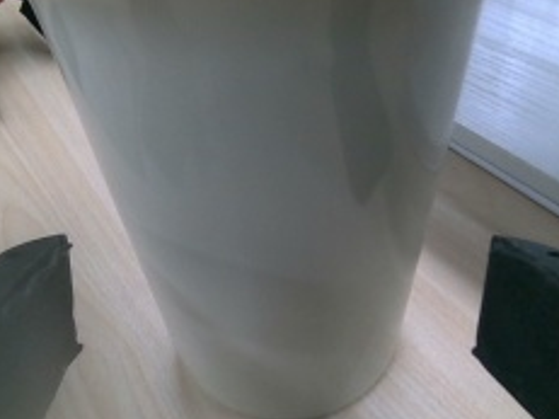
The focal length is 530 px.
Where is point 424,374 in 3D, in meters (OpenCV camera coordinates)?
(0.045, 0.052, 0.168)

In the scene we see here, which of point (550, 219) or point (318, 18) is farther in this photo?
point (550, 219)

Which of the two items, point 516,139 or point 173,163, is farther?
point 516,139

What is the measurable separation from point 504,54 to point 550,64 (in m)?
0.021

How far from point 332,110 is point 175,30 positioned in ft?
0.088

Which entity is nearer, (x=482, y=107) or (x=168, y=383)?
(x=168, y=383)

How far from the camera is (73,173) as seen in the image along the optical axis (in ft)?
0.817

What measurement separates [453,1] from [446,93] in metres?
0.018

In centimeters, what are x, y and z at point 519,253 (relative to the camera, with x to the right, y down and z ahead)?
(3.8, 0.7, 8.9)

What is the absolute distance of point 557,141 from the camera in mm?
222

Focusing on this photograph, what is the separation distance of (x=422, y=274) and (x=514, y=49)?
0.467ft

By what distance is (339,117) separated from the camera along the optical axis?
85 mm

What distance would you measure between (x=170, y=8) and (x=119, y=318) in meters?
0.143

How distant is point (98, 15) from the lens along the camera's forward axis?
2.90 inches

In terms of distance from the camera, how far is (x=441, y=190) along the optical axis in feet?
0.739

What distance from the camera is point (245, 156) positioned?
0.087 m

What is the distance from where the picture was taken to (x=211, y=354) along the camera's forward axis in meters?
0.137

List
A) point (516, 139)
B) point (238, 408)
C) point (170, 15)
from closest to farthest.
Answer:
point (170, 15), point (238, 408), point (516, 139)

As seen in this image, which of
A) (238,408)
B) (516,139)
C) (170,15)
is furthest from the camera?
(516,139)

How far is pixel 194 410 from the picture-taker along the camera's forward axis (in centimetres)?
16.2

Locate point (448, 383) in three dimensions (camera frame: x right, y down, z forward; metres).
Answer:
(0.052, 0.054, 0.165)

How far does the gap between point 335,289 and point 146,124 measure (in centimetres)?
5.5

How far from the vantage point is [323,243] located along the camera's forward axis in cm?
10.3
